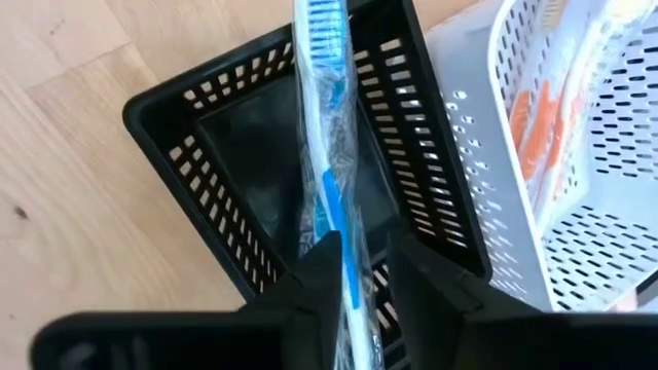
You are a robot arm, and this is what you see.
Q: Would the white basket at pixel x=576, y=158 be on the left or right hand side of a person looking over the camera's shoulder?
A: Right.
Q: To centre the white basket at pixel x=576, y=158 in the photo, should the white basket at pixel x=576, y=158 be slid right or left, as seen from the camera?
A: Left.
